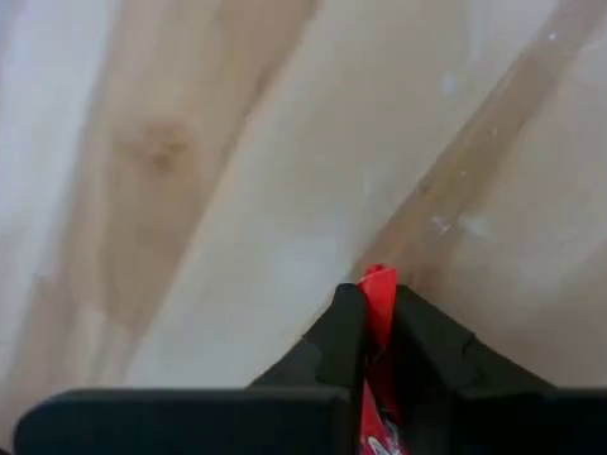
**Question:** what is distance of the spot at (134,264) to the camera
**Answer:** 6 inches.

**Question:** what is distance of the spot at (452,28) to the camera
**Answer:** 3 inches.

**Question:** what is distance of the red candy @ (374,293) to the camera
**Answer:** 4 inches.

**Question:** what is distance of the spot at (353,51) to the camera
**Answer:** 4 inches.

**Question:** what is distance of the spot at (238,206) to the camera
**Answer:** 5 inches.

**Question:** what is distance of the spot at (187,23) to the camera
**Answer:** 4 inches.

